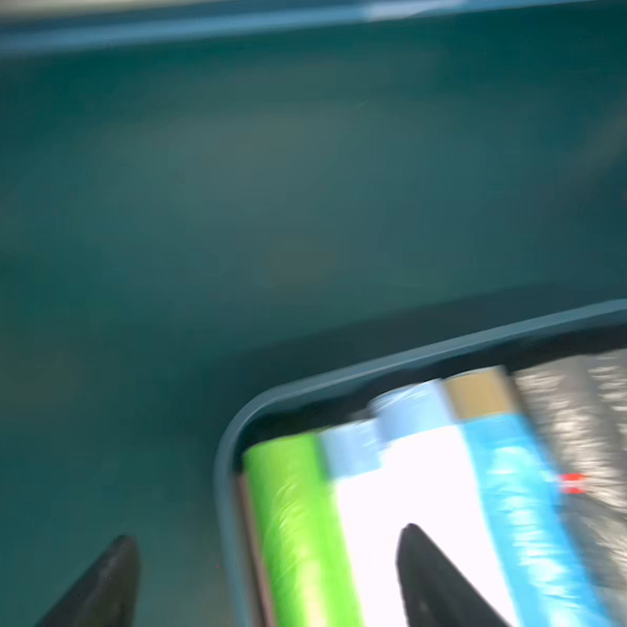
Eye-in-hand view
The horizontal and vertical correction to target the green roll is 2.3 centimeters to the right and 9.2 centimeters down.
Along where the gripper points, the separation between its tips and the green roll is 5.5 centimeters.
